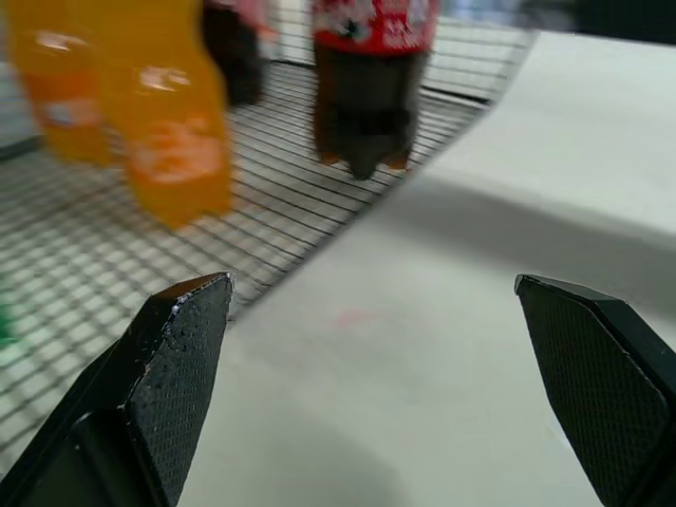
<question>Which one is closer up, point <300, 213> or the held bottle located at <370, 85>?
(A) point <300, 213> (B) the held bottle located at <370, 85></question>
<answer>B</answer>
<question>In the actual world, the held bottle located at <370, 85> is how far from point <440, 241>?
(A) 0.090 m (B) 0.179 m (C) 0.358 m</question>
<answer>A</answer>
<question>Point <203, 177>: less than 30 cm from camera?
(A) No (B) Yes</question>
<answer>B</answer>
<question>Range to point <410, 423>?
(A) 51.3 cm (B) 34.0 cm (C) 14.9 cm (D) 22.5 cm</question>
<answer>C</answer>
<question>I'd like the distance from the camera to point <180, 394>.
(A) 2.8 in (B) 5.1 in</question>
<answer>A</answer>
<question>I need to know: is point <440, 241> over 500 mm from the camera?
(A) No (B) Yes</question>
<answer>A</answer>
